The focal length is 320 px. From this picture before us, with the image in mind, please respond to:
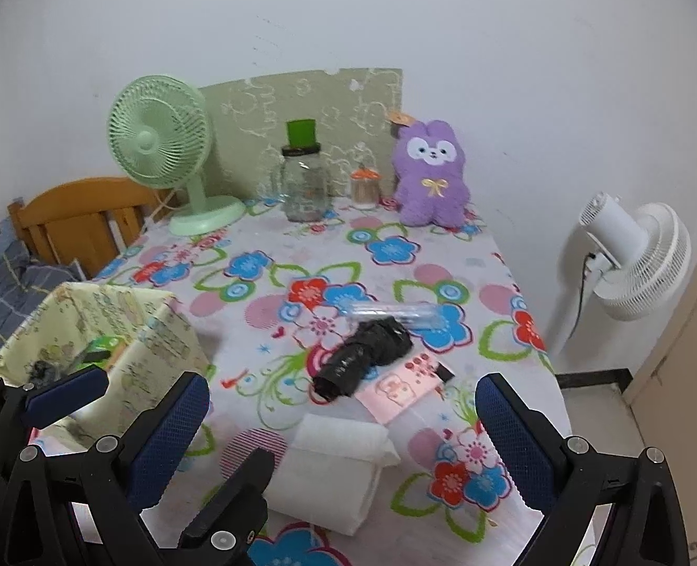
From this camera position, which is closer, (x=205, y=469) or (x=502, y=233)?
(x=205, y=469)

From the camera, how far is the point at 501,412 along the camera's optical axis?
0.088 metres

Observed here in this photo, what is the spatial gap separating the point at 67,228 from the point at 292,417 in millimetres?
1101

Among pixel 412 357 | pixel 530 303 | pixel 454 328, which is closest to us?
pixel 412 357

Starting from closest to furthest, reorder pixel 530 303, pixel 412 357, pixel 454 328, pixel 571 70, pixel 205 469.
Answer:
1. pixel 205 469
2. pixel 412 357
3. pixel 454 328
4. pixel 571 70
5. pixel 530 303

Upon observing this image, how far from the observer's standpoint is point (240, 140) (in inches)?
25.72

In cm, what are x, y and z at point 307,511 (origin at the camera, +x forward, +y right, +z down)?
(18.0, -2.7, 15.8)

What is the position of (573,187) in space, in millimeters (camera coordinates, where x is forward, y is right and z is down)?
(613, 542, -230)

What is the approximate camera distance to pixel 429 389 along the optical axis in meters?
0.275

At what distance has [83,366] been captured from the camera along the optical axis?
0.256 m

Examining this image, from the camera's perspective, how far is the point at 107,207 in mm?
732

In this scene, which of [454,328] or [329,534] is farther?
[454,328]

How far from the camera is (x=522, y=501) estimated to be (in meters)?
0.181

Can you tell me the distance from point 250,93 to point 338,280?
0.477 meters

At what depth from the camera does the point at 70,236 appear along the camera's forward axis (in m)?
0.806

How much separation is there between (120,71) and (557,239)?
3.973 ft

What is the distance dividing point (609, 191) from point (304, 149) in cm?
74.3

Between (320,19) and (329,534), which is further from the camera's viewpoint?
(320,19)

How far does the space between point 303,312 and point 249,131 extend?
48.3 cm

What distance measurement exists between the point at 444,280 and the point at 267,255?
0.273 metres

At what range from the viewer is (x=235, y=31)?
0.501m

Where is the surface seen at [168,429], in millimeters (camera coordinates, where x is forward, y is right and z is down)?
(78, -53, 44)

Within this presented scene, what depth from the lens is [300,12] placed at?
1.565ft
